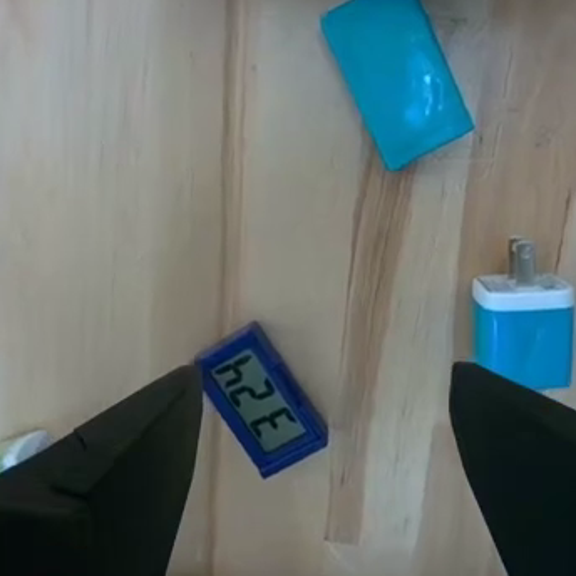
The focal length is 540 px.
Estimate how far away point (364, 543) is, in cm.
26.0
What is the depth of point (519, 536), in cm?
8.1
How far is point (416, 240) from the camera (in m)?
0.22
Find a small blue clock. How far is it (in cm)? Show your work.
Location: (262, 401)
Edge pixels: (220, 342), (300, 461)
Size in the image = √((300 − 220)² + (461 − 342)²) = 143 px
Actual size ≈ 6.3 cm
Depth = focal length × actual size / size in the image = 540 × 6.3 / 143 = 23.8 cm
